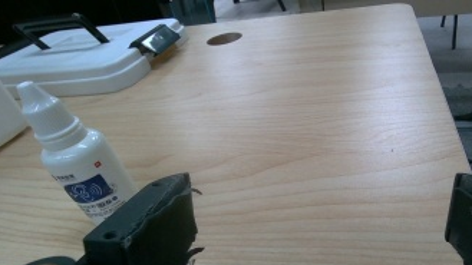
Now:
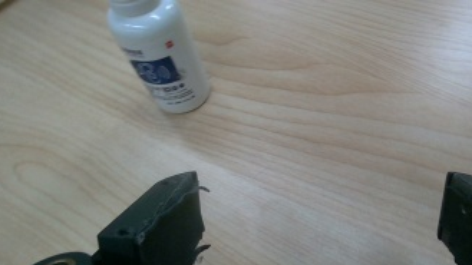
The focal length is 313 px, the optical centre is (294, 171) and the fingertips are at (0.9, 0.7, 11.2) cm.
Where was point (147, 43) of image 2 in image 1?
[77, 167]
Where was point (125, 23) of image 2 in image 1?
[56, 156]
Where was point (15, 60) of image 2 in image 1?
out of view
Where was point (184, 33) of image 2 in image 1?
[110, 155]
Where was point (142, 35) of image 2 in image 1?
[72, 161]
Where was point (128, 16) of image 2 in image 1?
[58, 149]
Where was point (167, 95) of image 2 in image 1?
[102, 210]
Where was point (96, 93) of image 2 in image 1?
[34, 233]
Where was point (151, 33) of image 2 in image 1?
[80, 158]
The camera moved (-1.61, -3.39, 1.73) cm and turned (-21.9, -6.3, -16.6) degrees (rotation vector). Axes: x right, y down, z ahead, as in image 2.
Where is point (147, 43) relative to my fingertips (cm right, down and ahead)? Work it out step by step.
In image 1: (77, 167)
Lens distortion: small
Without the rotation = (77, 167) rotated by (21.9, 6.3, 16.6) degrees = (131, -16)
Shift in y = -16 - 43 = -59 px
Pixels from centre = -16 - 171 = -187 px
Depth = (focal length * move down - pixels from centre * move ahead) / shift = (313 * (-3.39) - (-187) * 1.73) / (-59) = (-1061.07 - (-323.51)) / (-59) = -737.56 / (-59) = 12.5 cm
Right of the camera: about -6.0 cm
Down from the camera: about -5.2 cm
Offset = (right, down, depth) - fingertips = (-6.0, -5.2, 12.5) - (0.9, 0.7, 11.2) = (-6.9, -5.9, 1.3) cm
Between the fingers? no
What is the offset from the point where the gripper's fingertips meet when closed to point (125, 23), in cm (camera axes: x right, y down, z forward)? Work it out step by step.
In image 1: (56, 156)
Lens distortion: small
Without the rotation = (56, 156) rotated by (21.9, 6.3, 16.6) degrees = (111, -35)
Shift in y = -35 - 23 = -58 px
Pixels from centre = -35 - 171 = -206 px
Depth = (focal length * move down - pixels from centre * move ahead) / shift = (313 * (-3.39) - (-206) * 1.73) / (-58) = (-1061.07 - (-356.38)) / (-58) = -704.69 / (-58) = 12.1 cm
Right of the camera = (x - centre x) * depth / focal length = (125 - 294) * 12.1 / 313 = -6.5 cm
Down from the camera = (y - centre y) * depth / focal length = (23 - 171) * 12.1 / 313 = -5.7 cm
Offset = (right, down, depth) - fingertips = (-6.5, -5.7, 12.1) - (0.9, 0.7, 11.2) = (-7.4, -6.4, 0.9) cm
Between the fingers? no
